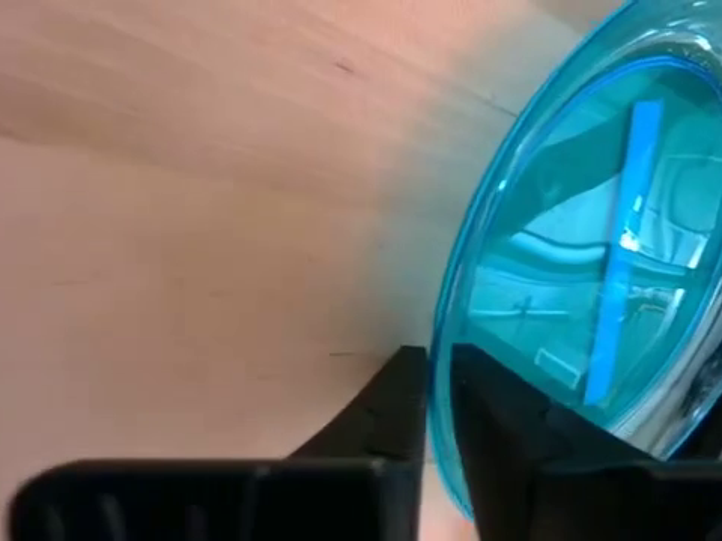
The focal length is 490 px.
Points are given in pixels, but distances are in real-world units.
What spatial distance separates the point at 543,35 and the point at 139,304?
0.090 metres

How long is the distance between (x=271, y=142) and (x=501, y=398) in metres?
0.054

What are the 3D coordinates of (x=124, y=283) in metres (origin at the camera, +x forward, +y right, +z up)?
(0.075, -0.035, -0.002)

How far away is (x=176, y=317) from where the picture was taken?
0.265ft

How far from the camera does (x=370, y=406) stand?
2.86 inches

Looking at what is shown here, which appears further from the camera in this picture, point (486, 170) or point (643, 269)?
point (643, 269)

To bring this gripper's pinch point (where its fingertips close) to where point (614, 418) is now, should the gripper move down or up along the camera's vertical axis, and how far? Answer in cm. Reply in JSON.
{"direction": "down", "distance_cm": 3.1}

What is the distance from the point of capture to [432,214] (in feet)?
0.319

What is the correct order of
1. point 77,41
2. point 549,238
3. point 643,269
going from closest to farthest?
point 77,41 → point 549,238 → point 643,269

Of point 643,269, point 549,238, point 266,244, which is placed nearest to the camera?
point 266,244

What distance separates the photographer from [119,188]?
7.1 centimetres

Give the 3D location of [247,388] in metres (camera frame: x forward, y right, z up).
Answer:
(0.091, -0.021, -0.022)

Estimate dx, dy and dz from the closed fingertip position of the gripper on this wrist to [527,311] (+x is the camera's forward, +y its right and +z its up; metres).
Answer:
(0.016, 0.024, 0.009)

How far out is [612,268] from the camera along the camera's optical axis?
0.434 ft

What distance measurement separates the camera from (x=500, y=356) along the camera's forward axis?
12.3cm

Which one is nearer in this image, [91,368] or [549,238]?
[91,368]

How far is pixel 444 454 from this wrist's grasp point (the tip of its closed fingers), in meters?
0.034

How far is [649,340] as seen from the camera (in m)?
0.152

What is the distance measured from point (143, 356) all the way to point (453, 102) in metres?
0.070

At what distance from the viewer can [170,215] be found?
0.075 metres

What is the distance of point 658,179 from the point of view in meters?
0.129

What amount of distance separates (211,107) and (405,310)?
0.177ft

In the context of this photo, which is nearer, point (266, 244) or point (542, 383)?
point (266, 244)

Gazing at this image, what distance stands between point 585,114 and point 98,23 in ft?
0.318

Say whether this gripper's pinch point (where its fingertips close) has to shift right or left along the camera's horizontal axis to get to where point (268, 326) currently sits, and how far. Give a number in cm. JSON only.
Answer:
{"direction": "left", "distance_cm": 3.5}

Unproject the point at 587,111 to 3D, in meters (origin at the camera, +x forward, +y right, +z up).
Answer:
(0.109, 0.053, 0.037)

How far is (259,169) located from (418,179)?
0.101 ft
